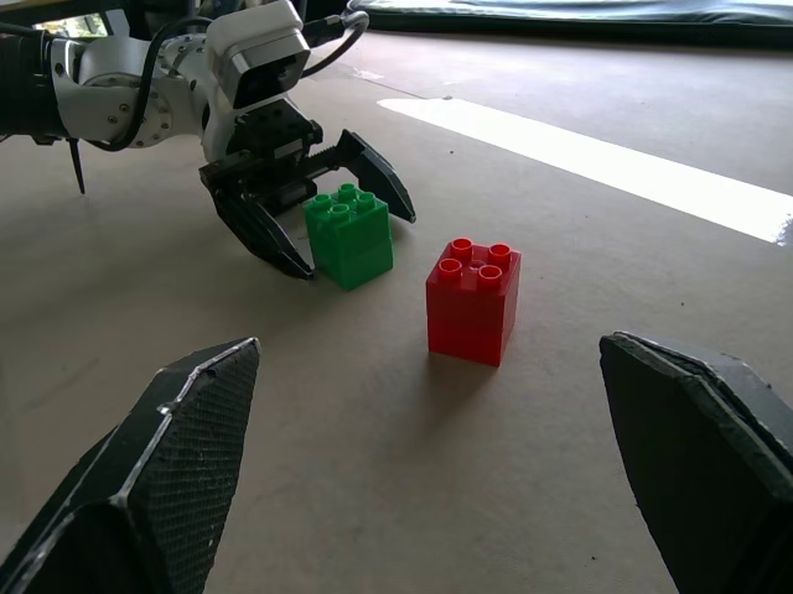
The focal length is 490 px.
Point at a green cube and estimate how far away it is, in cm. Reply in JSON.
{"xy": [348, 225], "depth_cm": 22.7}
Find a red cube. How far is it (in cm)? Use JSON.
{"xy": [472, 284], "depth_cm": 18.3}
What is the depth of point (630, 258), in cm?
24.9
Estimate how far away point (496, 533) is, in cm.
14.9
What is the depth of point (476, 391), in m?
0.193
